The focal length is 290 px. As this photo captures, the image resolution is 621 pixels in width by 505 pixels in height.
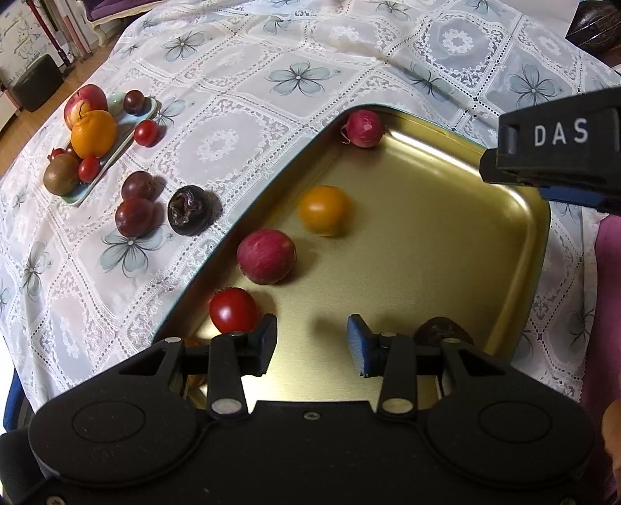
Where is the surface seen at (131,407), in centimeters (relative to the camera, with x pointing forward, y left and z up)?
(5.2, 4.3, -3.7)

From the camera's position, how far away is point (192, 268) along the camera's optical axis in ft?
0.75

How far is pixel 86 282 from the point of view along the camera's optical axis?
224 mm

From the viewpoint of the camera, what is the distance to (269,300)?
21.4cm

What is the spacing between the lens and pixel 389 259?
222mm

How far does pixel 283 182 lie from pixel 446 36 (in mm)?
339

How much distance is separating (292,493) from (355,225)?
0.21 meters

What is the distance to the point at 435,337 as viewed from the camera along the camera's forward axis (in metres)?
0.17

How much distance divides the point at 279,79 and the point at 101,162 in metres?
0.26

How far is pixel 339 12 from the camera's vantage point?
0.34 m

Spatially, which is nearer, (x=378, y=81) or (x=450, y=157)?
(x=450, y=157)

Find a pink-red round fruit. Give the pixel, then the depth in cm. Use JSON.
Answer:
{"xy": [364, 128], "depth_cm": 24.0}

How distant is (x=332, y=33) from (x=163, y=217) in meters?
0.33

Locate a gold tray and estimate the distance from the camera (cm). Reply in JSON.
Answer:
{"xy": [446, 233], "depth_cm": 22.8}

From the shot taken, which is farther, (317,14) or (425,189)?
(317,14)

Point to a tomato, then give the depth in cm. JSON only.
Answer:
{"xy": [233, 310], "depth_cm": 18.5}

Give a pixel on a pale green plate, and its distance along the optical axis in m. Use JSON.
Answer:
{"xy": [117, 152], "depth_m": 0.296}

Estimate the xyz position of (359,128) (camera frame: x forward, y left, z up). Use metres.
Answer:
(0.243, -0.041, 0.113)

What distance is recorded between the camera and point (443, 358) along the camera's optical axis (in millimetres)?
84

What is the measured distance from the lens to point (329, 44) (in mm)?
334

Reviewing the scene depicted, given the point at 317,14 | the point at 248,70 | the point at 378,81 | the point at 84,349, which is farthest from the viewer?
the point at 317,14

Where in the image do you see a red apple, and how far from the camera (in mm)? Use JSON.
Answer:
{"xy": [266, 261], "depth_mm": 196}

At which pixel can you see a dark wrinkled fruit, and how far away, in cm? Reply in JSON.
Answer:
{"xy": [192, 210], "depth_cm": 22.6}
